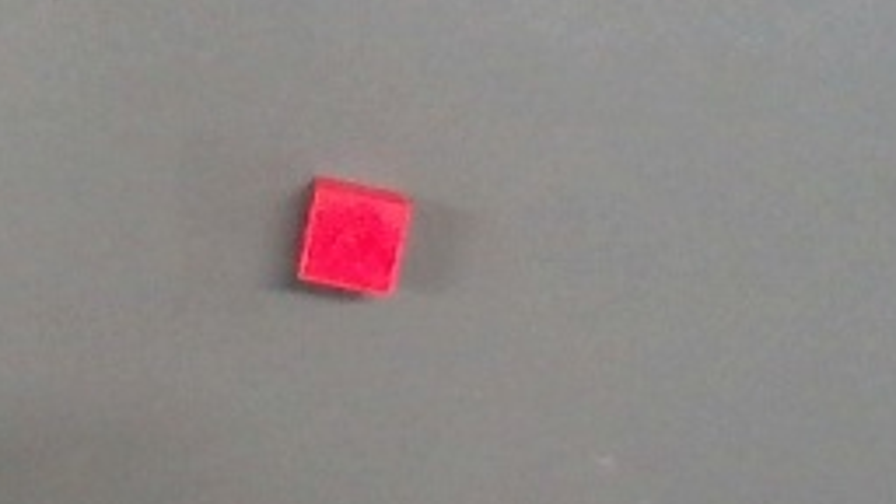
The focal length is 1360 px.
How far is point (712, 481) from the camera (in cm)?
56.4
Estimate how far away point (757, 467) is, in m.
0.562
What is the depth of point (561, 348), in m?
0.549
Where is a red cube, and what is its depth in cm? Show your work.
Pixel: (355, 222)
Edge pixels: (345, 288), (365, 188)
Size in the image = √((365 − 345)² + (288 − 188)²) = 102 px
True size ≈ 3.9 cm
Depth = focal length × true size ÷ size in the image = 1360 × 3.9 ÷ 102 = 52.0 cm
